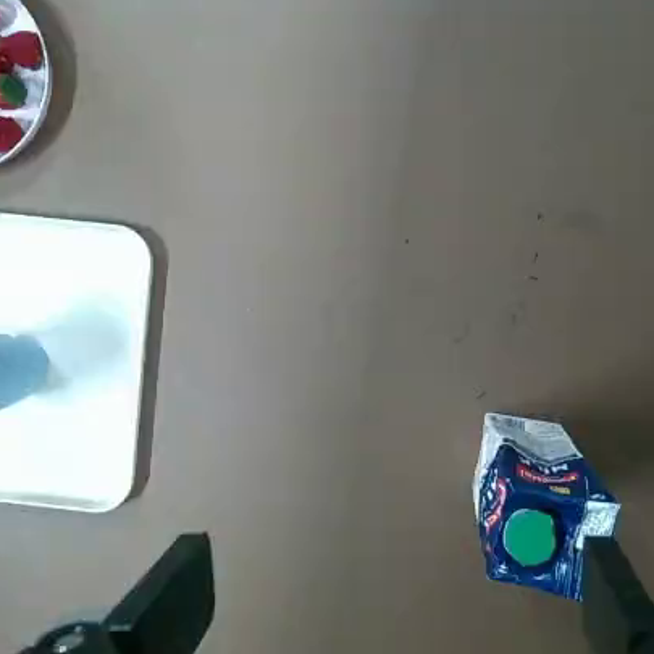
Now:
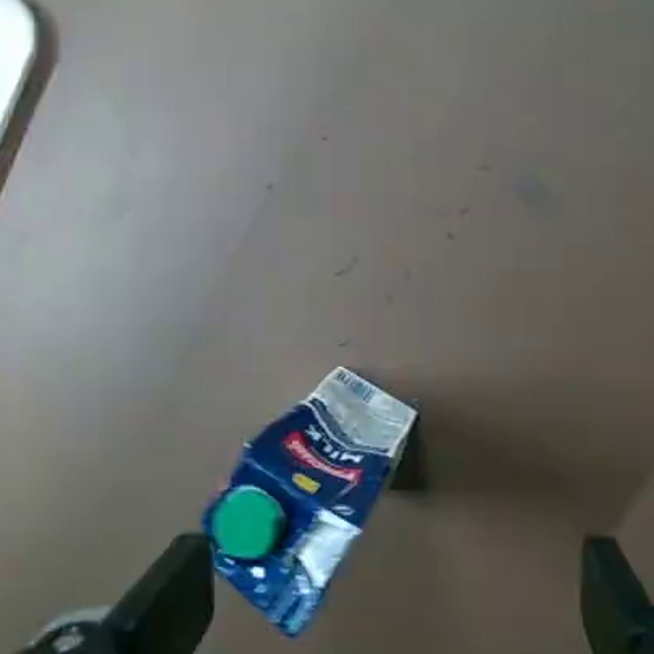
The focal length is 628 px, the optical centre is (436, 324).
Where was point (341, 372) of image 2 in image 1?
[491, 416]
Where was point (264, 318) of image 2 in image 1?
[410, 400]
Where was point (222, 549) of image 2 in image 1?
[523, 564]
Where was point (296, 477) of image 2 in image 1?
[552, 488]
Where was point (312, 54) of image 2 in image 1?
[372, 182]
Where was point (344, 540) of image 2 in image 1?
[611, 516]
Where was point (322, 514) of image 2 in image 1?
[587, 505]
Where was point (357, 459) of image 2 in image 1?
[565, 467]
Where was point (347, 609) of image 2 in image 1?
[566, 607]
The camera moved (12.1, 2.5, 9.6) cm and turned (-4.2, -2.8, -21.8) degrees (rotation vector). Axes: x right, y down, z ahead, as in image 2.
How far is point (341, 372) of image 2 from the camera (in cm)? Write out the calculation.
Same point in image 1: (491, 416)
Lens distortion: small
Corrected for the turn = (491, 416) rotated by (4.2, 2.8, 21.8) degrees = (491, 390)
Shift in x = 491 - 341 = 150 px
Pixels from centre = 491 - 436 = 55 px
Depth = (focal length × move right - pixels from centre × move ahead) / shift = (628 × 12.1 - 55 × 9.6) / 150 = (7598.8 - 528) / 150 = 7070.8 / 150 = 47.1 cm
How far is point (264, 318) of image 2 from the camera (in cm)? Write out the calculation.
Same point in image 1: (410, 400)
Lens distortion: small
Corrected for the turn = (410, 400) rotated by (4.2, 2.8, 21.8) degrees = (422, 345)
Shift in x = 422 - 264 = 158 px
Pixels from centre = 422 - 436 = -14 px
Depth = (focal length × move right - pixels from centre × move ahead) / shift = (628 × 12.1 - (-14) × 9.6) / 158 = (7598.8 - (-134.4)) / 158 = 7733.2 / 158 = 48.9 cm
